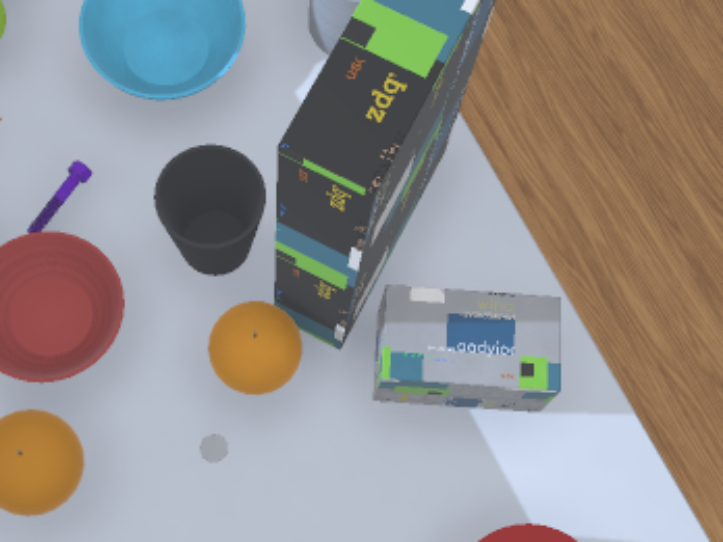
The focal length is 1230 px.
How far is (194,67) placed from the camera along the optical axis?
3.187ft

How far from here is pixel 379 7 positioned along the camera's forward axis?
0.66m

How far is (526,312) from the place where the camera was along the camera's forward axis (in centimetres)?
85.6

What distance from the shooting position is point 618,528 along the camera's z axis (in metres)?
0.88

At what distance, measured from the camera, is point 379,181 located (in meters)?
0.62

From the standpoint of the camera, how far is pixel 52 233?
0.89 m

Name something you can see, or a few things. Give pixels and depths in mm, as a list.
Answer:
- cup (210,206): 928 mm
- bowl (44,306): 900 mm
